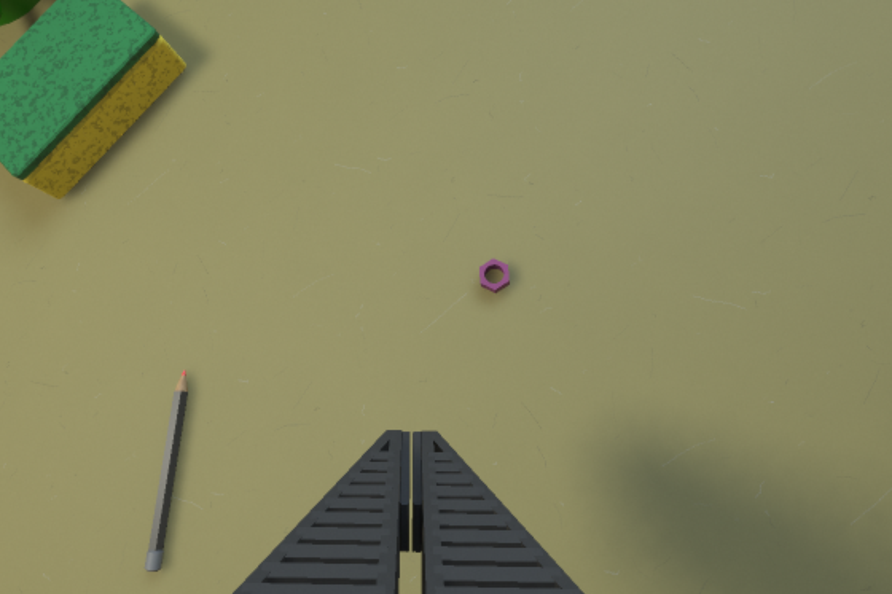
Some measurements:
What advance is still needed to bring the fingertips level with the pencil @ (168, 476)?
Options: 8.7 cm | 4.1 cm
8.7 cm

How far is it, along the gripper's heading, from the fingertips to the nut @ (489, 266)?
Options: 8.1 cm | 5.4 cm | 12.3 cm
12.3 cm

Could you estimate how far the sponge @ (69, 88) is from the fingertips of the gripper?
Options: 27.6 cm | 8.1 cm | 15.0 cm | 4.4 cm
27.6 cm

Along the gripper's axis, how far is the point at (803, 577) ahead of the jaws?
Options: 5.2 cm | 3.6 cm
3.6 cm

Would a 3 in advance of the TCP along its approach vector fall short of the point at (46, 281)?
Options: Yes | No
Yes

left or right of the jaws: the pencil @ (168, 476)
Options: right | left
left

